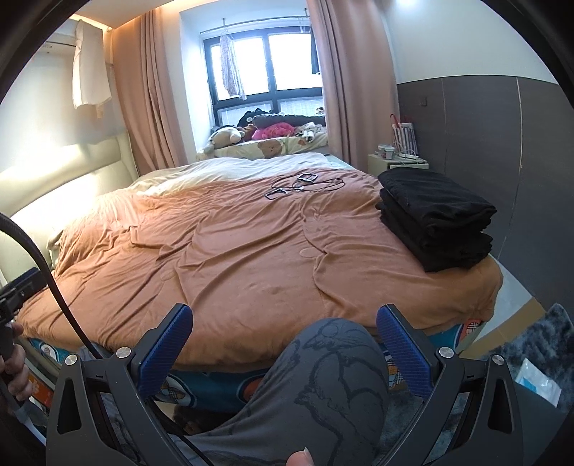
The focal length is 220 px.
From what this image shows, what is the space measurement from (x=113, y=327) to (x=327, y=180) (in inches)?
32.77

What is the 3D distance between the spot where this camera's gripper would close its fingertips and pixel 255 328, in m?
0.245

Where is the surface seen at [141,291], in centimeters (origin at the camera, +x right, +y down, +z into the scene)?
(-32.3, 10.6, 43.9)

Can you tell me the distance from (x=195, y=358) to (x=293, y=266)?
26.7 centimetres

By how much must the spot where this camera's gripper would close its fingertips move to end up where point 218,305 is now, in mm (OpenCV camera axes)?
(-119, 72, 262)

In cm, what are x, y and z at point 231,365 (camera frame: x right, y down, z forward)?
(-9.0, 20.8, 34.8)

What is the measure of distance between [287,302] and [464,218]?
38.4 centimetres

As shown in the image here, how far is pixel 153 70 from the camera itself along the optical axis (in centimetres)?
116.8

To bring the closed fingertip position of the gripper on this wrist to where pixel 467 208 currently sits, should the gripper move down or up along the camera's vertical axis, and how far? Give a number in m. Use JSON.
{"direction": "up", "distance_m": 0.110}

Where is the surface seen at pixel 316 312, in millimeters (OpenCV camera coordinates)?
(53, 109, 359)

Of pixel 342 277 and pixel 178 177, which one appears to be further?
pixel 178 177

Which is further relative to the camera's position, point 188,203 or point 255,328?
point 188,203

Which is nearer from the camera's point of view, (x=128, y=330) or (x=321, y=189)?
(x=128, y=330)

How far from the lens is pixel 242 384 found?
405mm

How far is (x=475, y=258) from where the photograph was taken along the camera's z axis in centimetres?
36.0

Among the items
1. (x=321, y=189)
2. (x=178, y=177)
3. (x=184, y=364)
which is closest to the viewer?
(x=184, y=364)

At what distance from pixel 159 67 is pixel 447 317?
2168mm

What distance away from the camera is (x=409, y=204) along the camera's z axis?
0.429 meters

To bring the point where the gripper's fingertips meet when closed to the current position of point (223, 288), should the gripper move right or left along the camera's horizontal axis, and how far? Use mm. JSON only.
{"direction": "left", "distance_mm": 119}

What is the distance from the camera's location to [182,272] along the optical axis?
19.33 inches

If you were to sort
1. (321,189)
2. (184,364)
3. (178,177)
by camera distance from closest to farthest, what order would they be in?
(184,364) < (321,189) < (178,177)

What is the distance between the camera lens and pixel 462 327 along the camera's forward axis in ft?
1.233

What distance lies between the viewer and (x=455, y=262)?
37.5 cm

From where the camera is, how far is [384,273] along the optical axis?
0.404 meters

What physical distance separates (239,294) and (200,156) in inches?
65.10

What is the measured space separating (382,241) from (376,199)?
23.4 cm

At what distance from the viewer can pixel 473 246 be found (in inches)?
14.21
